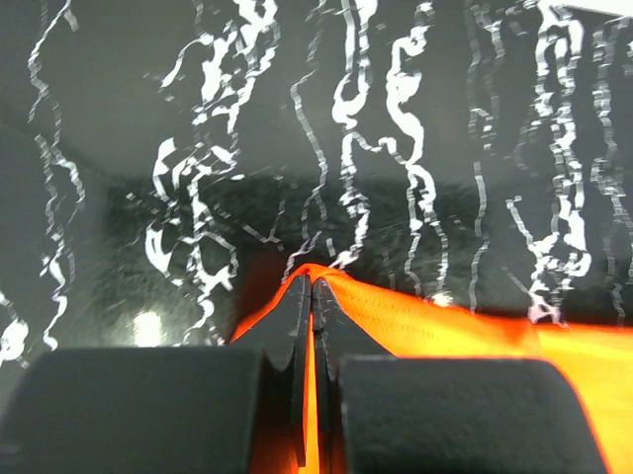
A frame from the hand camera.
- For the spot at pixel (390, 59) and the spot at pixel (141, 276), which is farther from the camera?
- The spot at pixel (390, 59).
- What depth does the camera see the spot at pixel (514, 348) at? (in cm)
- 27.1 cm.
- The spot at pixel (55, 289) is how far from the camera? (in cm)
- 21.4 cm.
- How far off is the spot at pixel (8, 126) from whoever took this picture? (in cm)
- 20.8 cm.
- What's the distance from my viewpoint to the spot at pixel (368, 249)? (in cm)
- 26.0 cm.
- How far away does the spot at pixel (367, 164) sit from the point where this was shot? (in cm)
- 26.1 cm.
